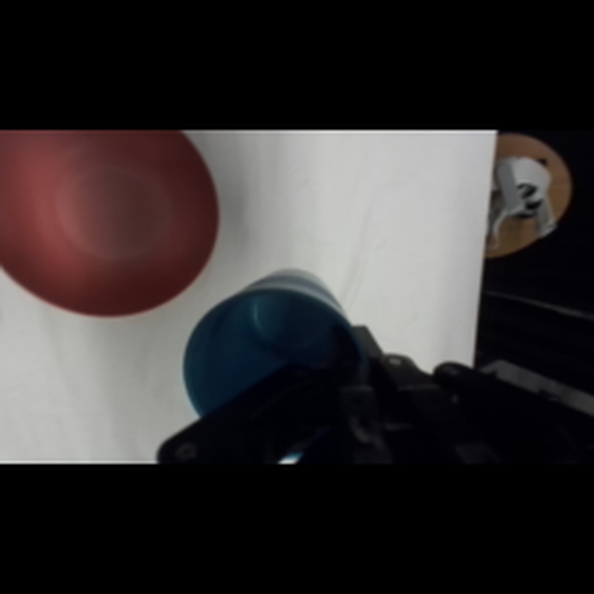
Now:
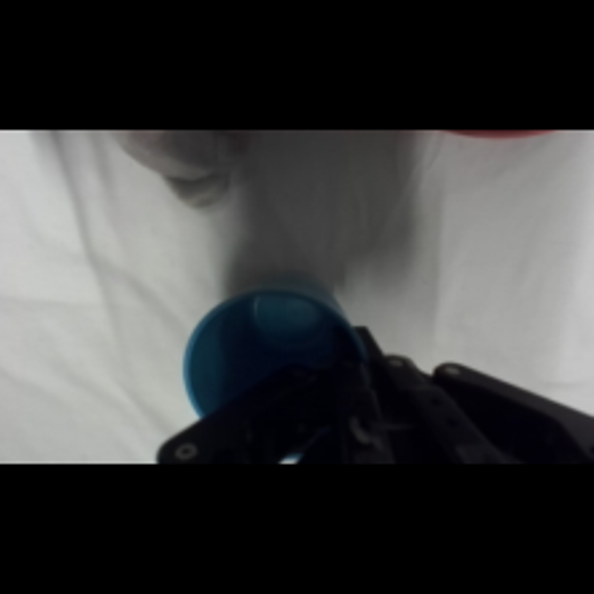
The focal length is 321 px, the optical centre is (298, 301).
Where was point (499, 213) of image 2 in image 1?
[172, 330]
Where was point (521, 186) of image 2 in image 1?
[181, 316]
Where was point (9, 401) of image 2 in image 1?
out of view
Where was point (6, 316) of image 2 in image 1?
out of view
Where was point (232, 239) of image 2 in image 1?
out of view
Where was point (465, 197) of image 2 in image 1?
[149, 324]
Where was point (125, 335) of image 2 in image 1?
out of view
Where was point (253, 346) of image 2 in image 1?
moved
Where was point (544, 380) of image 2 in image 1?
hidden
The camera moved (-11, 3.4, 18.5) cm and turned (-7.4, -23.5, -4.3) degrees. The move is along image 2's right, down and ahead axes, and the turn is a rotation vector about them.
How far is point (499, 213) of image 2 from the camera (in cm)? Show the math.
In image 1: (172, 330)
Lens distortion: small
With the camera's turn undone = (172, 330) rotated by (7.4, 23.5, 4.3) degrees = (310, 283)
Shift in x = 310 − 499 = -189 px
Pixels from centre = 310 − 298 = 12 px
Depth = (focal length × move right − pixels from centre × move ahead) ÷ shift = (321 × (-11) − 12 × 18.5) ÷ (-189) = (-3531 − 222) ÷ (-189) = -3753 ÷ (-189) = 19.9 cm
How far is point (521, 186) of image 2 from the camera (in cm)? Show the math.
In image 1: (181, 316)
Lens distortion: small
With the camera's turn undone = (181, 316) rotated by (7.4, 23.5, 4.3) degrees = (318, 271)
Shift in x = 318 − 521 = -203 px
Pixels from centre = 318 − 298 = 20 px
Depth = (focal length × move right − pixels from centre × move ahead) ÷ shift = (321 × (-11) − 20 × 18.5) ÷ (-203) = (-3531 − 370) ÷ (-203) = -3901 ÷ (-203) = 19.2 cm
